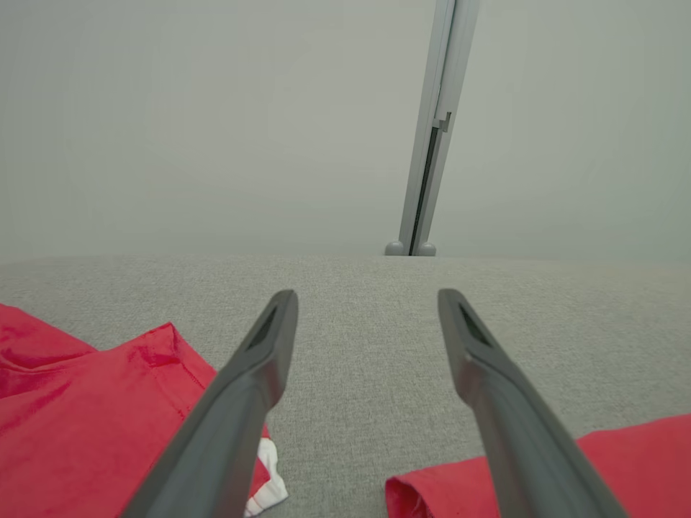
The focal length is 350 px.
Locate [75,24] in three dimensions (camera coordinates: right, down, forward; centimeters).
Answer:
(-39.5, -34.4, 53.7)

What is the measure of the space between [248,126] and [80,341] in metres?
0.474

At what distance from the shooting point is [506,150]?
67.4 centimetres

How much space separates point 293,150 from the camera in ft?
2.125

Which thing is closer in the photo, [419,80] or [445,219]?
[419,80]

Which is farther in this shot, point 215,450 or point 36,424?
point 36,424

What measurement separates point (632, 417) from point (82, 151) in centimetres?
80.7

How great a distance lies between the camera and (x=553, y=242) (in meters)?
0.778

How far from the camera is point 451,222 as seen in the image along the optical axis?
2.444ft

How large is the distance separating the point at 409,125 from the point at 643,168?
53.1 cm

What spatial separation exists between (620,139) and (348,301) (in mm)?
718

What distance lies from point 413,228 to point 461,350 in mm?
685

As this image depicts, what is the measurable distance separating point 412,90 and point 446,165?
154 millimetres

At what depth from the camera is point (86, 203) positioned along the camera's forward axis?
0.666 meters

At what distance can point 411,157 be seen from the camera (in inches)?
26.32

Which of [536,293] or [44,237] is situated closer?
[536,293]

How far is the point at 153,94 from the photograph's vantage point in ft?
1.940

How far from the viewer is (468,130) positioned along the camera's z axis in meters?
0.654

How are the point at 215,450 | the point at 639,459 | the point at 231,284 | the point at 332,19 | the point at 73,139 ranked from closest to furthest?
the point at 215,450 < the point at 639,459 < the point at 231,284 < the point at 332,19 < the point at 73,139

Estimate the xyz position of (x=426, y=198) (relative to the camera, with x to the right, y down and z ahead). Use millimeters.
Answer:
(167, -124, 720)

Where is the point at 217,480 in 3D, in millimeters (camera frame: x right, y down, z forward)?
(-21, 37, 58)

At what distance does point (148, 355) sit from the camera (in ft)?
0.756

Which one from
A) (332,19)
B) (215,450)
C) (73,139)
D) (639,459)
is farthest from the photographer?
(73,139)
